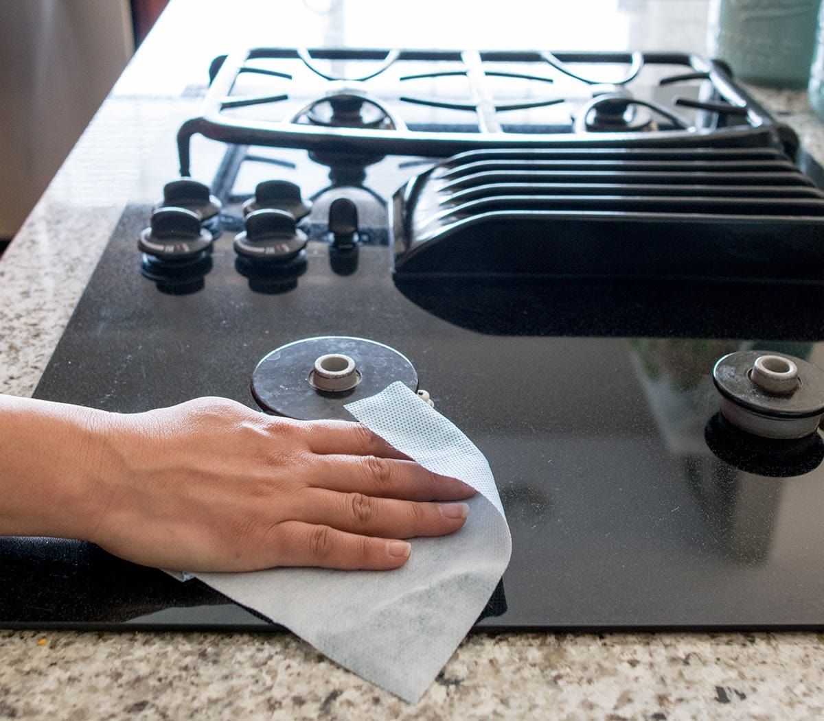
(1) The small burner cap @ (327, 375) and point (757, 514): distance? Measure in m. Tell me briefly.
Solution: About 0.232 m, straight-line.
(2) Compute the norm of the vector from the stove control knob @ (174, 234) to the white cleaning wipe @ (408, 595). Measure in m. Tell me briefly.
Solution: Best guess: 0.398 m.
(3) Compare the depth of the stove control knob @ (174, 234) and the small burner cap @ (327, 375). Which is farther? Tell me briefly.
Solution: The stove control knob, by depth.
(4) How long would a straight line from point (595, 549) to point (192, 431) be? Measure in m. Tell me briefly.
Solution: About 0.202 m apart.
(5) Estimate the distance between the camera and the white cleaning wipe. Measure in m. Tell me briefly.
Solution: Roughly 0.604 m from the viewpoint.
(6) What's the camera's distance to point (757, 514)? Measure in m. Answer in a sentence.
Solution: The camera is 0.667 m from point (757, 514).
